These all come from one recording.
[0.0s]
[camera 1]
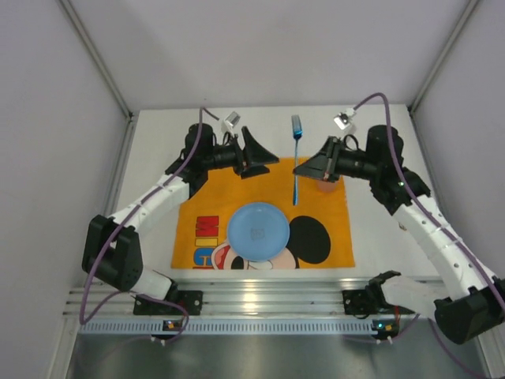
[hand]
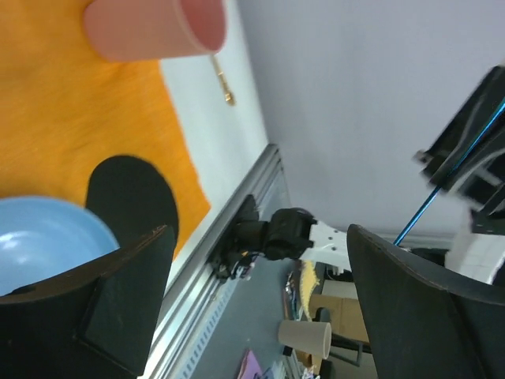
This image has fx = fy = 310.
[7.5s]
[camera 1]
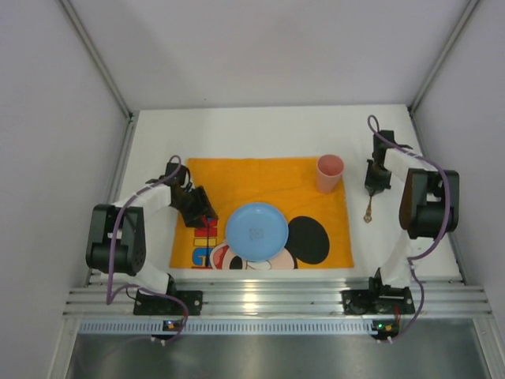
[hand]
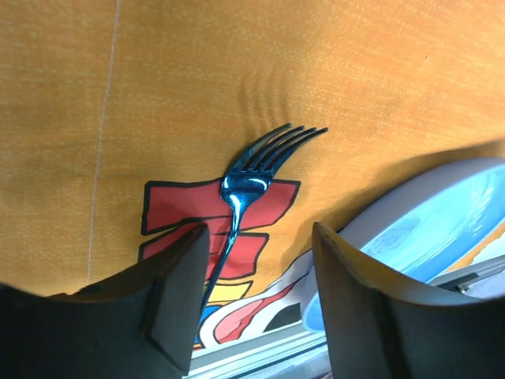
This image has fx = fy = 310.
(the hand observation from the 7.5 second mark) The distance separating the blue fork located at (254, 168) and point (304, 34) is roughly 53 mm.
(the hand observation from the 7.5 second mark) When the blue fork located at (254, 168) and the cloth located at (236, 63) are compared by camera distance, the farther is the blue fork.
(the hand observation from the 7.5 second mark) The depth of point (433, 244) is 297 mm.
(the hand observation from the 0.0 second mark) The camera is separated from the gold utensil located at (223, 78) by 571 mm.
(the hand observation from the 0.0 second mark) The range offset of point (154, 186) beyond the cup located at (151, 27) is 131 mm.
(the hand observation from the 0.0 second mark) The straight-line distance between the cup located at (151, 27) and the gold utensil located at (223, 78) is 304 mm.
